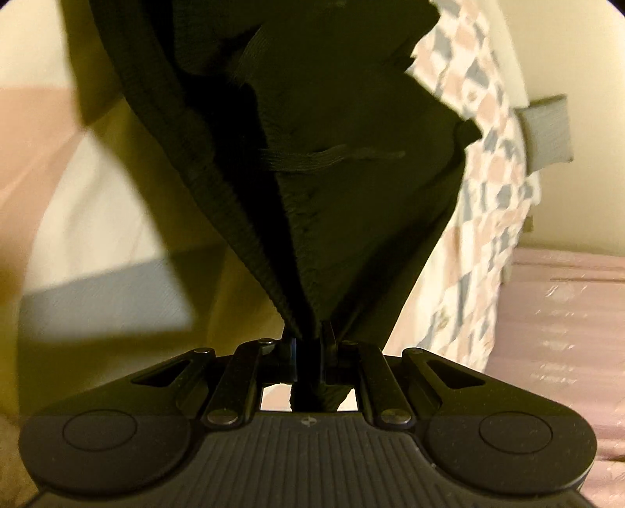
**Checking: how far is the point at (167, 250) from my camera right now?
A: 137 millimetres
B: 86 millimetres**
A: 137 millimetres

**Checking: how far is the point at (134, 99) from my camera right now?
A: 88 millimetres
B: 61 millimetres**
A: 88 millimetres

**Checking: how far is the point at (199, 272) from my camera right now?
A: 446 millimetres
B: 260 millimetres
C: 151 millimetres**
C: 151 millimetres

